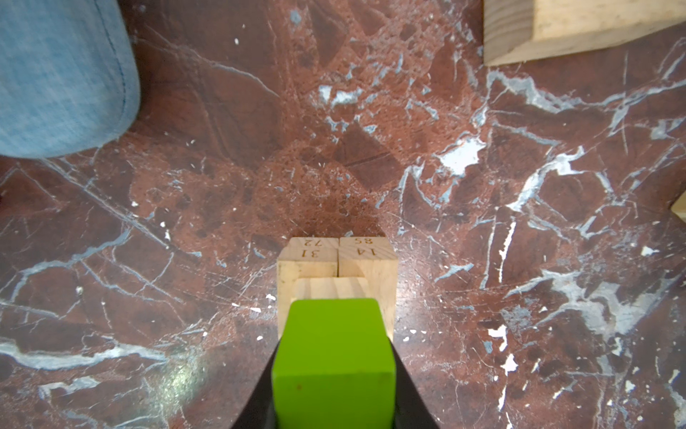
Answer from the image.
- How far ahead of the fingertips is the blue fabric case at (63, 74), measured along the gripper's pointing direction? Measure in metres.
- 0.028m
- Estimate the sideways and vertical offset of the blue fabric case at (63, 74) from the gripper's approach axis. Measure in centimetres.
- 8.8cm left, 9.0cm up
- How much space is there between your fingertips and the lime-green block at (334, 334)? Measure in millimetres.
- 34mm
